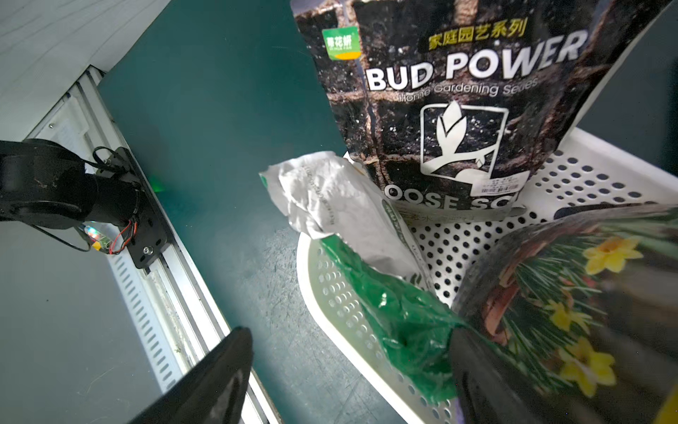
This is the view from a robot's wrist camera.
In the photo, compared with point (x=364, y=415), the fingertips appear higher.
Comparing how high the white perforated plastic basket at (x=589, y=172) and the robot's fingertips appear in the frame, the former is higher.
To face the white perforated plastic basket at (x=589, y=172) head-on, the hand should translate 0.202 m right and 0.023 m up.
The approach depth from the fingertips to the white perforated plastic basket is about 0.128 m.
